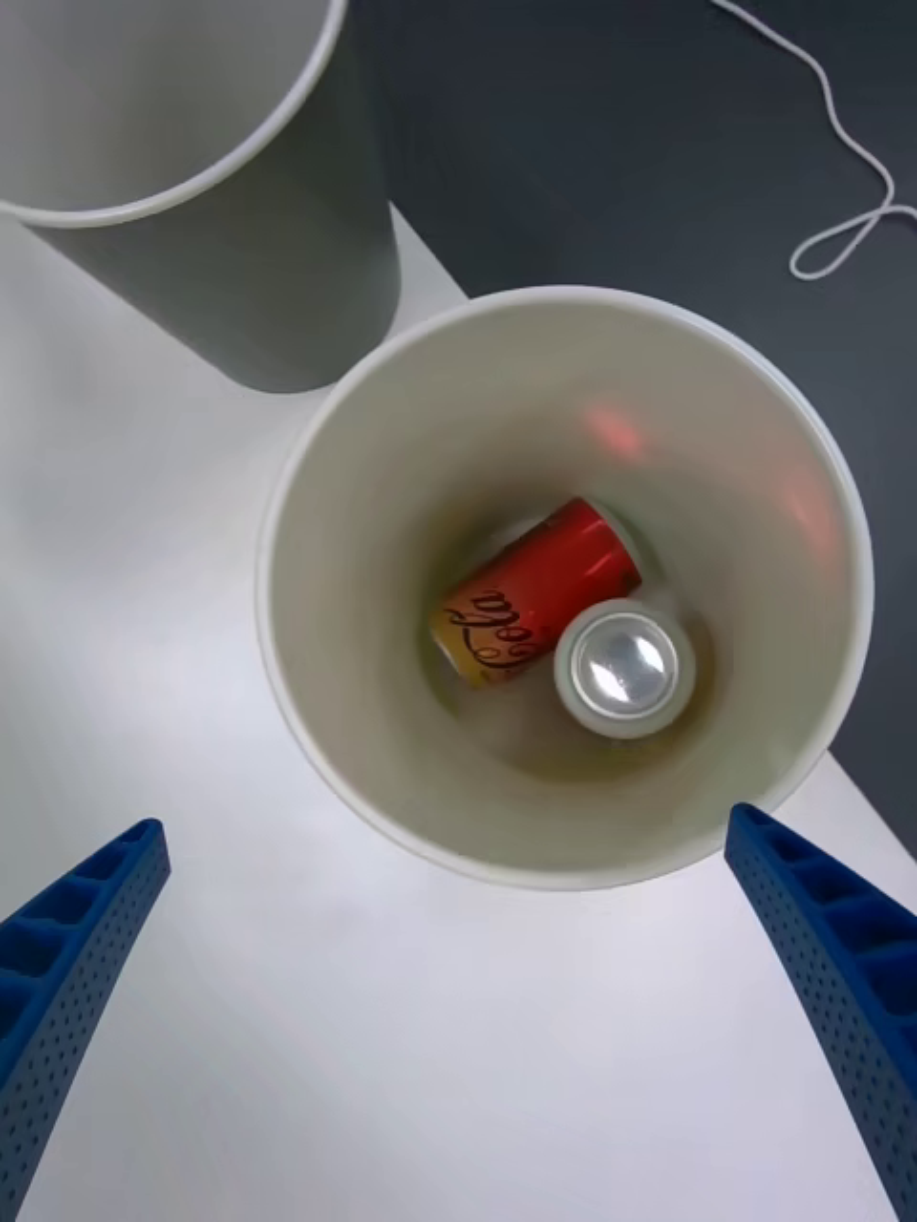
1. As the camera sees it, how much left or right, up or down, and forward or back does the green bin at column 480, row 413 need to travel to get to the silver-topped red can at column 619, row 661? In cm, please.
6.7 to the right, then 11.0 down, then 2.5 forward
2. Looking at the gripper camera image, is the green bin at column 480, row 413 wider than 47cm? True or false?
False.
